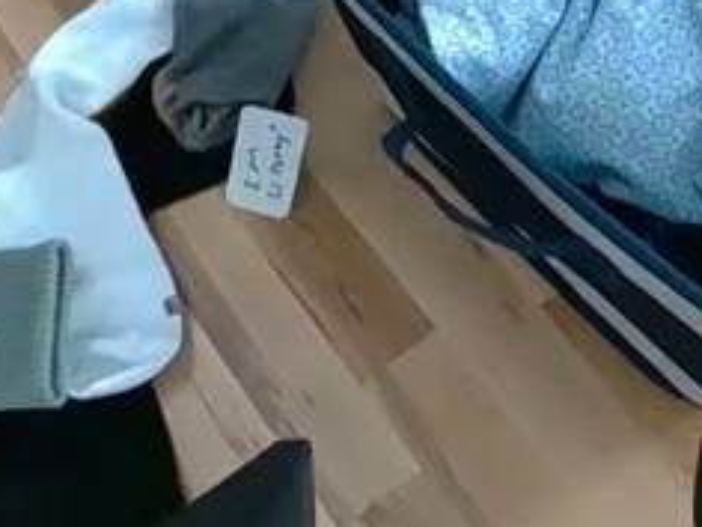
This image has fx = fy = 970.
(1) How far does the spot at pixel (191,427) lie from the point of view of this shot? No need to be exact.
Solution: roughly 0.44 m
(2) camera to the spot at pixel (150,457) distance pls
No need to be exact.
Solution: roughly 0.43 m
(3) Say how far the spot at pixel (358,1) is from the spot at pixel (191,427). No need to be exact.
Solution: roughly 0.20 m
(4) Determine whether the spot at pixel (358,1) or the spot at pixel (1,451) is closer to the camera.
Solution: the spot at pixel (358,1)
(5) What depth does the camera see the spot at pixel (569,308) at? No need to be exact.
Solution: roughly 0.44 m
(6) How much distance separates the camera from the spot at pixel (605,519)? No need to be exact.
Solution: roughly 0.39 m
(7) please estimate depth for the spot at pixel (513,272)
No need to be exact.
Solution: roughly 0.45 m
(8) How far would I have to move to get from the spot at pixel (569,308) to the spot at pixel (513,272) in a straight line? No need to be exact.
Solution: roughly 0.03 m
